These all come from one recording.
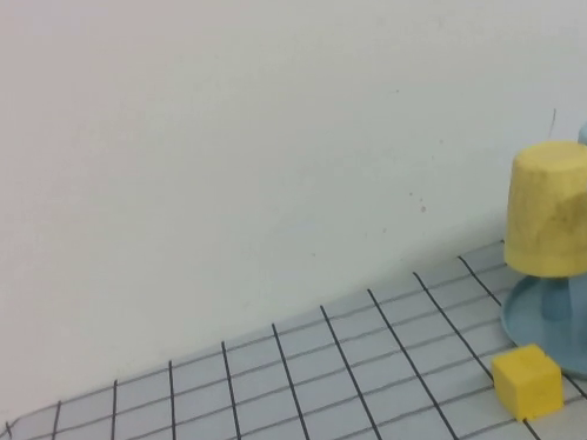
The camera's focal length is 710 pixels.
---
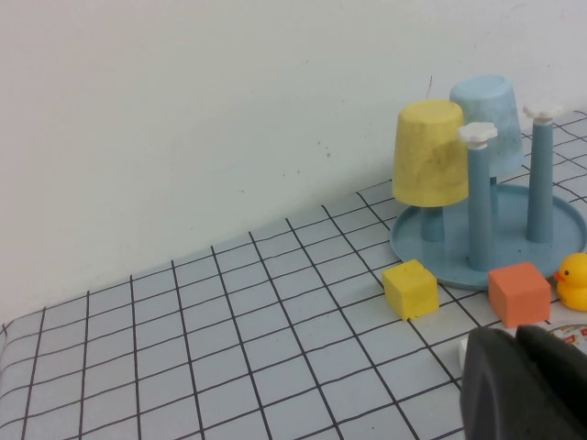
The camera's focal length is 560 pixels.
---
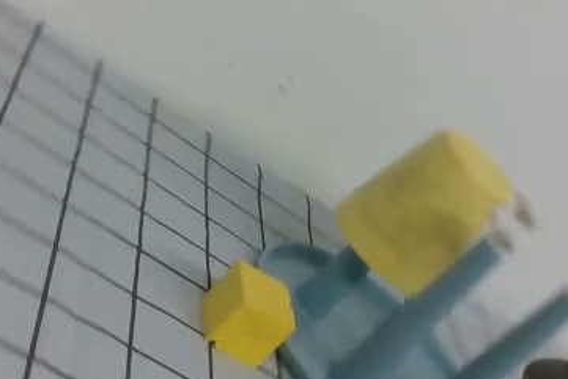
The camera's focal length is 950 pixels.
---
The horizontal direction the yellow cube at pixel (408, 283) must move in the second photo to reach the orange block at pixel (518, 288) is right.
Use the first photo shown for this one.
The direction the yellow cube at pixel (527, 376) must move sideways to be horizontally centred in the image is left.
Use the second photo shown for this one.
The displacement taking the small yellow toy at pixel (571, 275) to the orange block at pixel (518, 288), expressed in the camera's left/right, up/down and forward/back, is 4 cm to the left, 1 cm down and 0 cm back.
